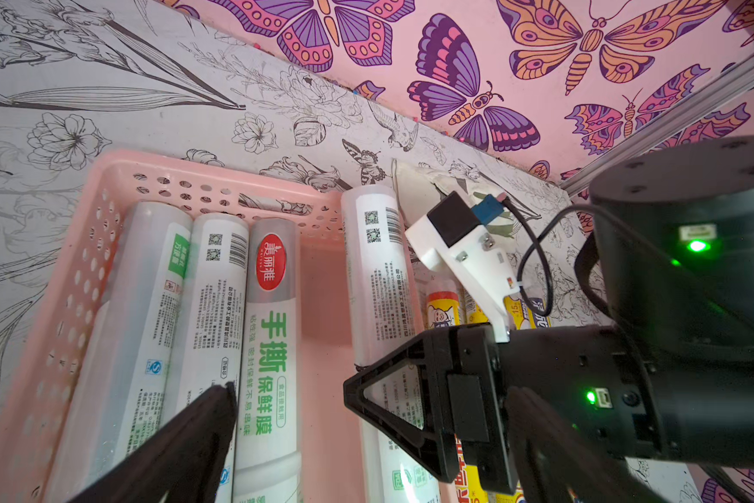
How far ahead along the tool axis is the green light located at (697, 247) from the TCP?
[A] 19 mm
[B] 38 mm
A
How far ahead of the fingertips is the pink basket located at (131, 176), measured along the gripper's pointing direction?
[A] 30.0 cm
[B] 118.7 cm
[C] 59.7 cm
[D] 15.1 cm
D
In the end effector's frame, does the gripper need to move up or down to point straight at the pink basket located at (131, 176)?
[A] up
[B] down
A
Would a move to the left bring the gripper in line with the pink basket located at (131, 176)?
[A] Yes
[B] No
A
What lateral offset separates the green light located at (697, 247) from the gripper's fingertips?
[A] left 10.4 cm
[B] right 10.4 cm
B
